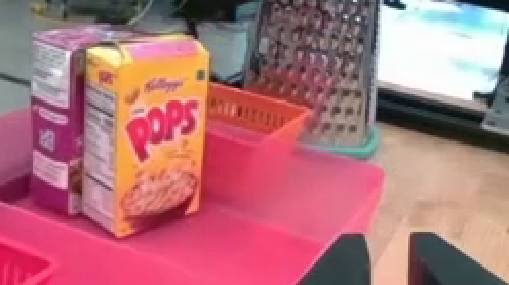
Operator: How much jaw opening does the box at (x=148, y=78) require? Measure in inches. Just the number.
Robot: 3.1
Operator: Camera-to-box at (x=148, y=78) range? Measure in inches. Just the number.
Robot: 16.5
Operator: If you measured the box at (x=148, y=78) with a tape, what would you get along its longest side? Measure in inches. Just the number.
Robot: 5.0
